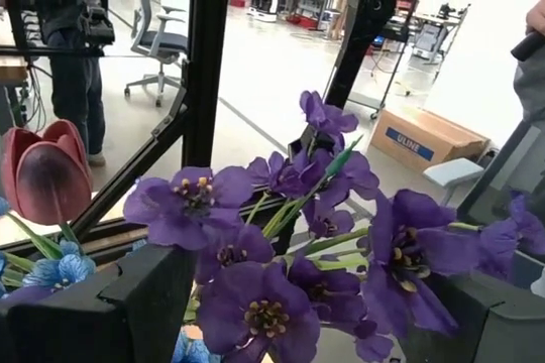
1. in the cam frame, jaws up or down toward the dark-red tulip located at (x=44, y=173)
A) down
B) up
B
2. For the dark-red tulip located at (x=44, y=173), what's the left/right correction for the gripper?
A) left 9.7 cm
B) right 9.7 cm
A
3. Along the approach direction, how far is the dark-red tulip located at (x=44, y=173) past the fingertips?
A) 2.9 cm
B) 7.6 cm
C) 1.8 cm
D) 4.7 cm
A
